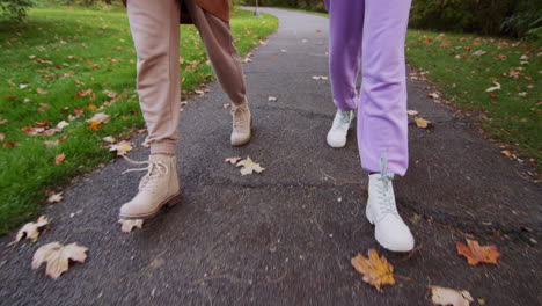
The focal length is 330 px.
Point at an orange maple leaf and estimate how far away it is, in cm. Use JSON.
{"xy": [374, 269], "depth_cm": 71.7}
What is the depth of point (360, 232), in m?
0.814
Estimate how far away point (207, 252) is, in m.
0.768
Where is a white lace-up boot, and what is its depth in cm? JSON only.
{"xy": [387, 213], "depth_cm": 78.2}
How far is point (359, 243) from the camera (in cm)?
78.0
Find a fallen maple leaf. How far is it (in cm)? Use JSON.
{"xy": [58, 257], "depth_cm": 75.5}
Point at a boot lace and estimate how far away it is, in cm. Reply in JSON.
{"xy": [386, 189], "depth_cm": 79.7}
